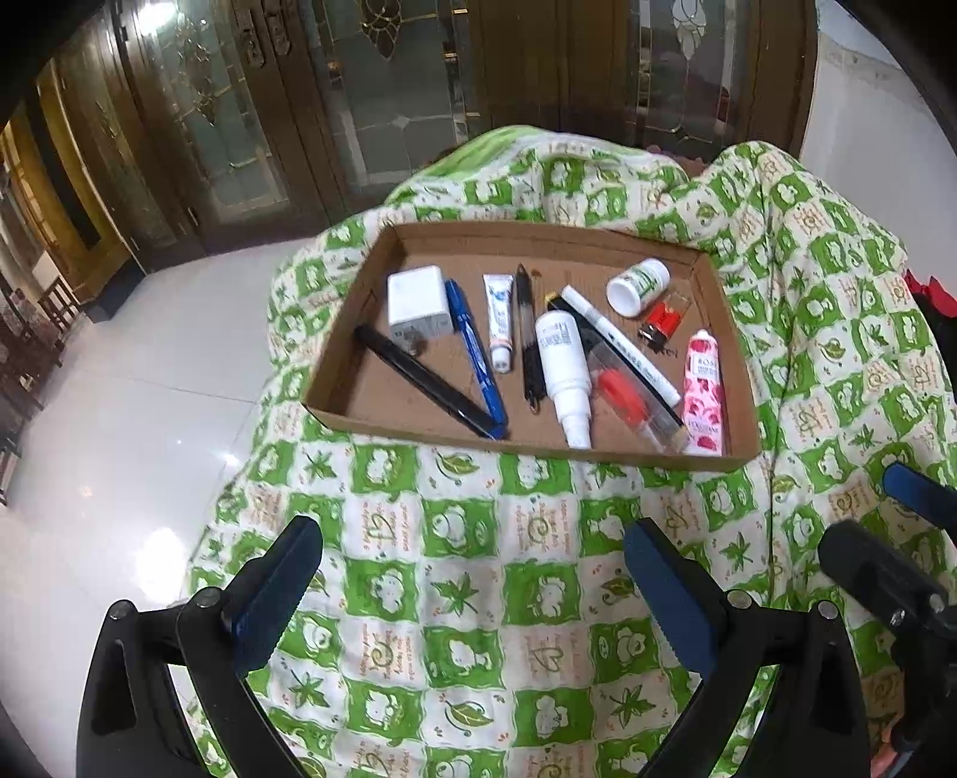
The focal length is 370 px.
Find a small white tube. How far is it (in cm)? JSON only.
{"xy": [500, 322], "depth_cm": 26.8}
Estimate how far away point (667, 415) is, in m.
0.211
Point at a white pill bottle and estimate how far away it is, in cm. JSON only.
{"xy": [637, 286], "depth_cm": 25.2}
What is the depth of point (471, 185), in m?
0.310
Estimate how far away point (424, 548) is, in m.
0.203
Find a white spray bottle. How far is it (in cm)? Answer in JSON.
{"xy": [564, 374], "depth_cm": 22.4}
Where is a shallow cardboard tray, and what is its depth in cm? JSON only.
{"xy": [727, 336], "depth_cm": 23.1}
